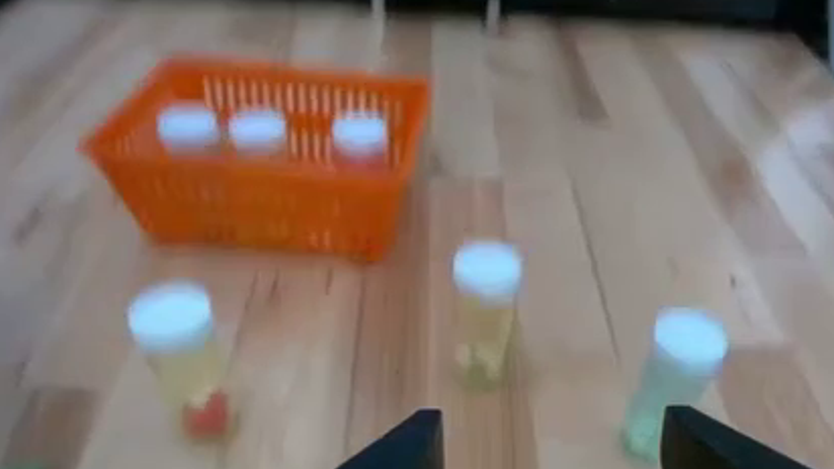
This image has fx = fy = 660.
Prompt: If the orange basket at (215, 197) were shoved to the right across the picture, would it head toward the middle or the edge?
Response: the middle

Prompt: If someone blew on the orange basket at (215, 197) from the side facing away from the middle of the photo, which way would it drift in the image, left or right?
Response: right

